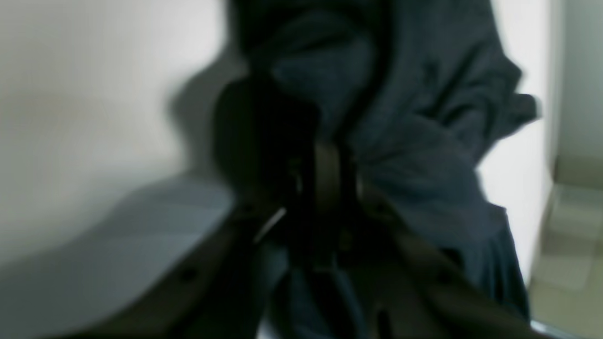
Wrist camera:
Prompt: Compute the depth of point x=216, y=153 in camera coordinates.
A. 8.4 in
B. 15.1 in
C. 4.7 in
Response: C

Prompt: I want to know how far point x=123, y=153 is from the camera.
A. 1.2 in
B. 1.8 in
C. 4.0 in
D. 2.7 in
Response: C

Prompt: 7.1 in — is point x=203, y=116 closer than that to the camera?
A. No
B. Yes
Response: B

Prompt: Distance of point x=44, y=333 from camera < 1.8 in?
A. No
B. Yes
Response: A

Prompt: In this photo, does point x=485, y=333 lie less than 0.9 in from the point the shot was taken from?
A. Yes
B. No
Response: B

